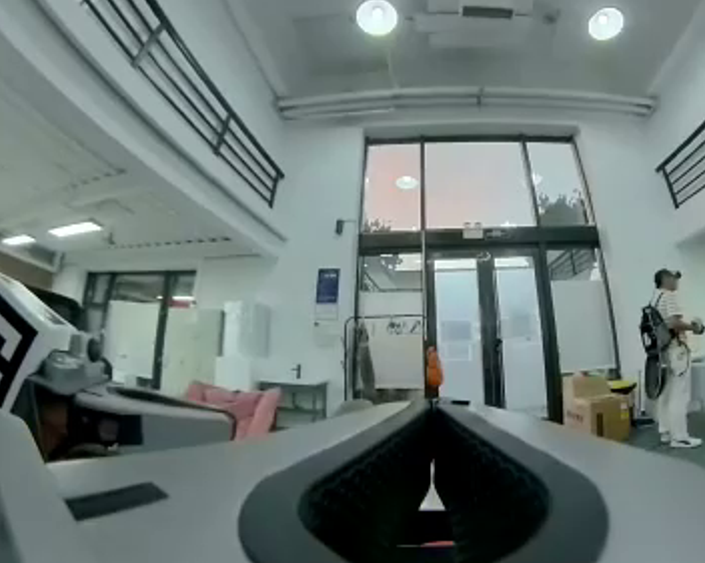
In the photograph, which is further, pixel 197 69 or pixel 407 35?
pixel 407 35

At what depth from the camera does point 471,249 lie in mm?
3852

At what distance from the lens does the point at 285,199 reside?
4.418 meters

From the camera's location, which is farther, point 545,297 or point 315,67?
point 315,67

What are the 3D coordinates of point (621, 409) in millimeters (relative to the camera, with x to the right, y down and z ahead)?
(2671, 1455, 2236)

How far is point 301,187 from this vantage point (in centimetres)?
440.1

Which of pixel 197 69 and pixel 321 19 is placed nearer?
pixel 197 69

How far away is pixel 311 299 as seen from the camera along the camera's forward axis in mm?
3999

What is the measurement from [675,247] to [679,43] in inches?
127.53

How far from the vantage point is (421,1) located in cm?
315.7

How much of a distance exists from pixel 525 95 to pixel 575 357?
3921 mm

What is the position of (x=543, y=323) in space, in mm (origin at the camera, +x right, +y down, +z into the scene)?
(2448, 610, 3409)

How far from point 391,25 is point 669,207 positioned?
4892 mm

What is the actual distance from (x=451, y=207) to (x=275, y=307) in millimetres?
2788

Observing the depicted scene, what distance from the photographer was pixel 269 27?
3642mm

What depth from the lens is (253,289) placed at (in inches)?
166.00

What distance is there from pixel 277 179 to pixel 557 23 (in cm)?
486.3

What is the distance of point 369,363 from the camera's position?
3.750 meters

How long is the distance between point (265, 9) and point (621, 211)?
5.921 meters

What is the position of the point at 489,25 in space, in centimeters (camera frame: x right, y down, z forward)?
(162.7, -344.3, 290.2)

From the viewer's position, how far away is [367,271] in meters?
4.126
